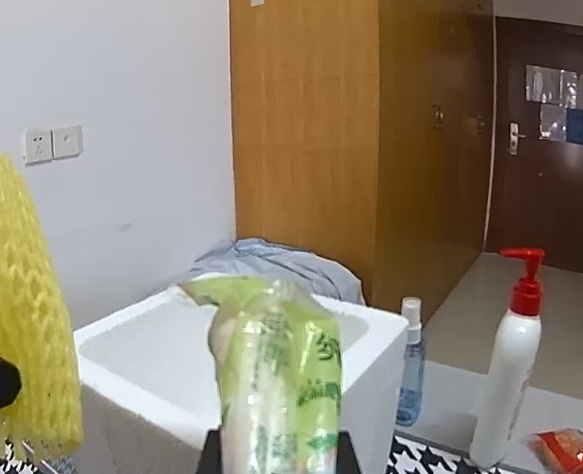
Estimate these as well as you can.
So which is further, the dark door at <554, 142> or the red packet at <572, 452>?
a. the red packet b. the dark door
b.
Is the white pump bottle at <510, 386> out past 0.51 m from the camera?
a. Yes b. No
b.
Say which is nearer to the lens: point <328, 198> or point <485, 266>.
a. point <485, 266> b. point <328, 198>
b.
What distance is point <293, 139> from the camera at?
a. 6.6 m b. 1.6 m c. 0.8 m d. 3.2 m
b.
